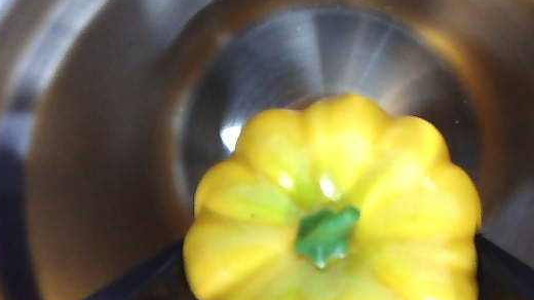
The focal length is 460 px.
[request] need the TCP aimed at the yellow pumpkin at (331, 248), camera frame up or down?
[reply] Up, in its own frame.
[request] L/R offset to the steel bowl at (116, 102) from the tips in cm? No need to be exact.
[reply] Around 7cm left.
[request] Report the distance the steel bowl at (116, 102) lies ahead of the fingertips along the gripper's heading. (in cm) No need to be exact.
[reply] 3cm along the approach axis.
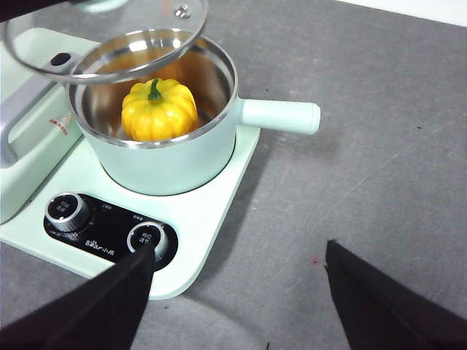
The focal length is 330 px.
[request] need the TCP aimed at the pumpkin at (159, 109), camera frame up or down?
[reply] Up, in its own frame.
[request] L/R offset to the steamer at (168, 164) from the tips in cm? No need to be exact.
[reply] Around 6cm left.
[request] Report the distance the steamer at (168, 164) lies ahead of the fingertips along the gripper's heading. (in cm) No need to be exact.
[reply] 17cm along the approach axis.
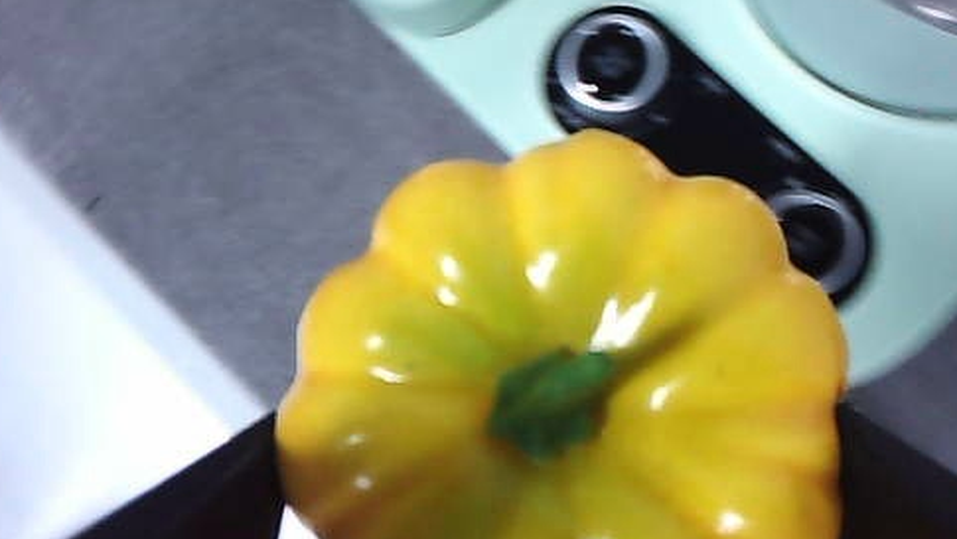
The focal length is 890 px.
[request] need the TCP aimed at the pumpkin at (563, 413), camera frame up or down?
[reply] Up, in its own frame.
